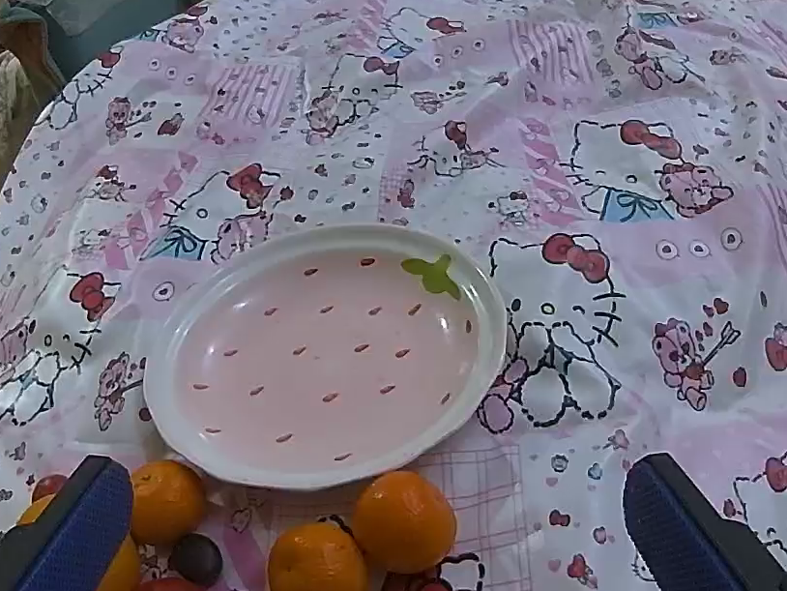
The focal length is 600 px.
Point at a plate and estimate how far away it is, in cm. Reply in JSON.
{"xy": [319, 362], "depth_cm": 33.9}
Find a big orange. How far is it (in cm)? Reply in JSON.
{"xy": [405, 523], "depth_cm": 21.9}
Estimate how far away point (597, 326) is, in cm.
30.7
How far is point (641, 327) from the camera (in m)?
0.299
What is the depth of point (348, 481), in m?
0.243
